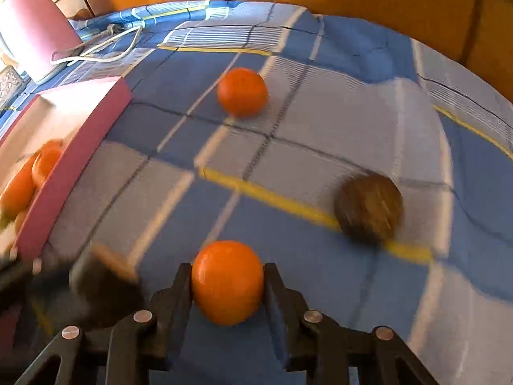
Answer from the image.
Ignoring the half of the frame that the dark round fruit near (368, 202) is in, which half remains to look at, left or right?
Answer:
left
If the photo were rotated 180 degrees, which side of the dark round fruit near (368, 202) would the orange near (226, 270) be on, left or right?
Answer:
right
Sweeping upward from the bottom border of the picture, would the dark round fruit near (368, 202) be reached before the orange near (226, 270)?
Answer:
no
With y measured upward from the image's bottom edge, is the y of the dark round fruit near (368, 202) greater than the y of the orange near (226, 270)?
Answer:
yes
